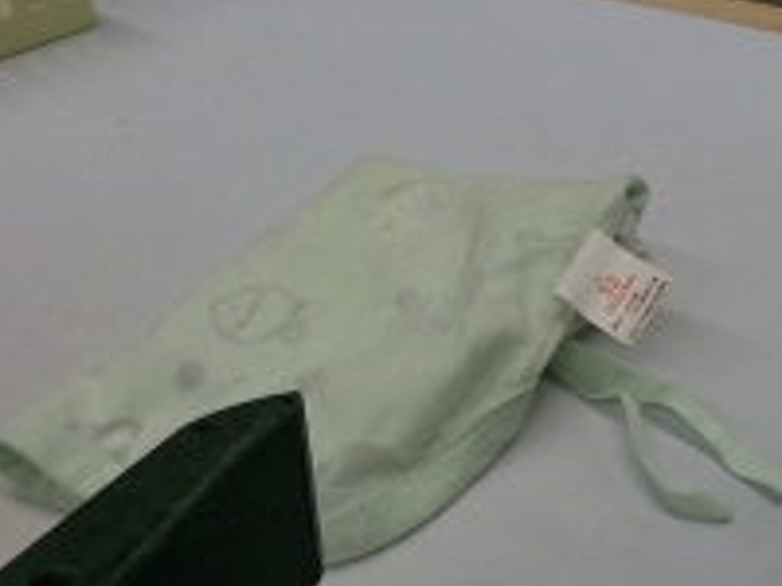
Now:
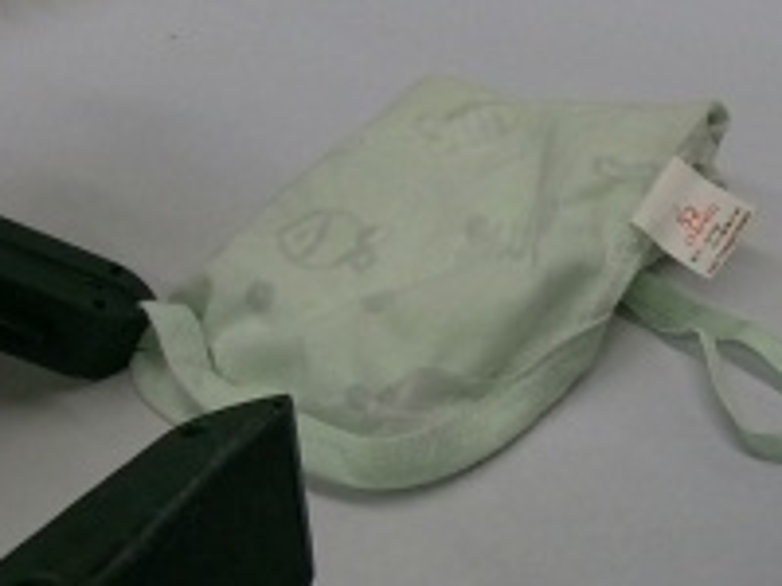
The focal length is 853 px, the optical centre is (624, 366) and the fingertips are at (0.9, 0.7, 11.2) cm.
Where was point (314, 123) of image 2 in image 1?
[256, 202]
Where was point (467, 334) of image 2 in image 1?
[396, 406]
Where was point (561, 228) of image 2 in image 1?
[487, 299]
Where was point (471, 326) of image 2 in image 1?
[400, 398]
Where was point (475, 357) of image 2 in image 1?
[404, 429]
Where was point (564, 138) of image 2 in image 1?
[493, 213]
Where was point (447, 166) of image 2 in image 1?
[381, 241]
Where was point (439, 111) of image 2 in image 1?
[375, 189]
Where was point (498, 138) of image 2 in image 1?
[431, 214]
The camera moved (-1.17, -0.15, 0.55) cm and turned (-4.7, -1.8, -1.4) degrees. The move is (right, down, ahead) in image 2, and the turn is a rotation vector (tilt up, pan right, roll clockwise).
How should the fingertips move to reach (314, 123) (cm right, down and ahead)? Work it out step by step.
Match in image 1: (256, 202)
Lens distortion: small
With the camera's turn undone = (256, 202) rotated by (4.7, 1.8, 1.4) degrees = (285, 122)
Shift in x = 285 - 314 = -29 px
Pixels from centre = 285 - 624 = -339 px
Depth = (focal length * move right - pixels from centre * move ahead) / shift = (853 * (-1.17) - (-339) * 0.55) / (-29) = (-998.01 - (-186.45)) / (-29) = -811.56 / (-29) = 28.0 cm
Right of the camera = (x - centre x) * depth / focal length = (314 - 624) * 28.0 / 853 = -10.2 cm
Down from the camera = (y - centre y) * depth / focal length = (123 - 366) * 28.0 / 853 = -8.0 cm
From the fingertips = (right, down, depth) - fingertips = (-10.2, -8.0, 28.0) - (0.9, 0.7, 11.2) = (-11.1, -8.7, 16.8) cm
Between the fingers? no
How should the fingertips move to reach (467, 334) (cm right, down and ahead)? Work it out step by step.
Match in image 1: (396, 406)
Lens distortion: small
With the camera's turn undone = (396, 406) rotated by (4.7, 1.8, 1.4) degrees = (424, 331)
Shift in x = 424 - 467 = -43 px
Pixels from centre = 424 - 624 = -200 px
Depth = (focal length * move right - pixels from centre * move ahead) / shift = (853 * (-1.17) - (-200) * 0.55) / (-43) = (-998.01 - (-110)) / (-43) = -888.01 / (-43) = 20.7 cm
Right of the camera = (x - centre x) * depth / focal length = (467 - 624) * 20.7 / 853 = -3.8 cm
Down from the camera = (y - centre y) * depth / focal length = (334 - 366) * 20.7 / 853 = -0.8 cm
From the fingertips = (right, down, depth) - fingertips = (-3.8, -0.8, 20.7) - (0.9, 0.7, 11.2) = (-4.7, -1.5, 9.5) cm
Between the fingers? no
